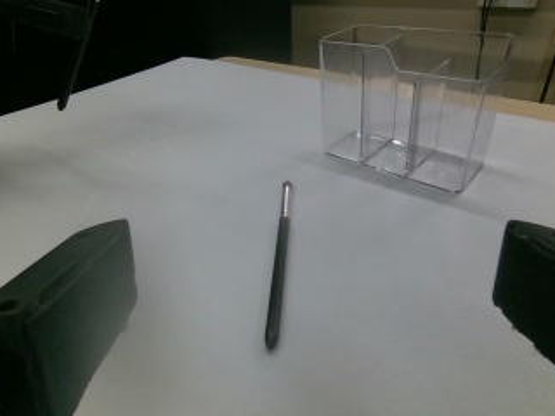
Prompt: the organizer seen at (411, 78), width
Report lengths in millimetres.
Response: Around 129mm, I'd say.

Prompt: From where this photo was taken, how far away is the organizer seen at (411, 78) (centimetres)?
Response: Around 25.8cm.

